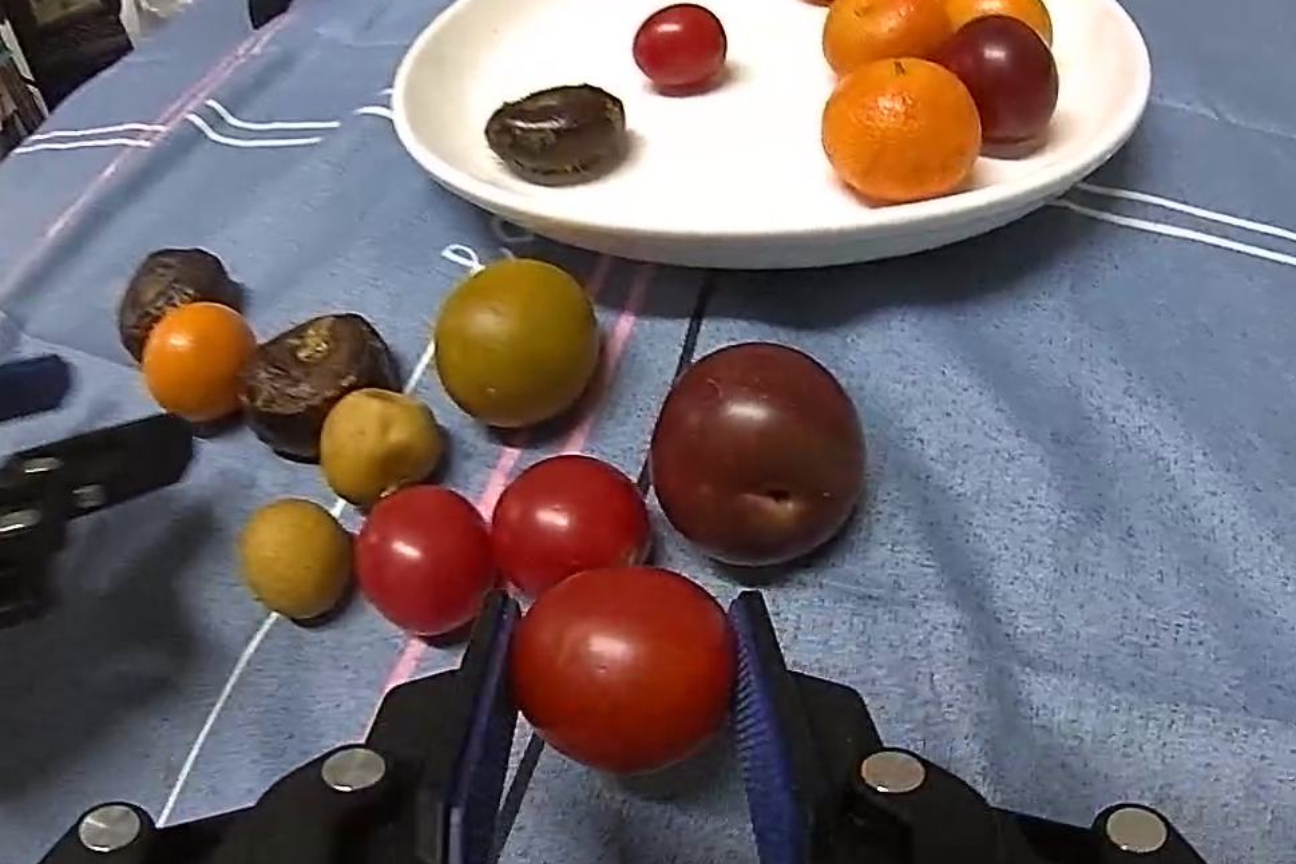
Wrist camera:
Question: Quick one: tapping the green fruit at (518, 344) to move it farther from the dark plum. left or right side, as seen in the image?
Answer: Right

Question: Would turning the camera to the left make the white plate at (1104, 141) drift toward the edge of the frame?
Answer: Yes

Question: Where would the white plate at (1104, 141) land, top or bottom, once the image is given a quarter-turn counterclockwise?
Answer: Top

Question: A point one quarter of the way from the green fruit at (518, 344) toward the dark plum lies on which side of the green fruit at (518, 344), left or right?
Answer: Right

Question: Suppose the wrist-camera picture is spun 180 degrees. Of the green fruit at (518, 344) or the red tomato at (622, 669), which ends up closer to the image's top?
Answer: The red tomato

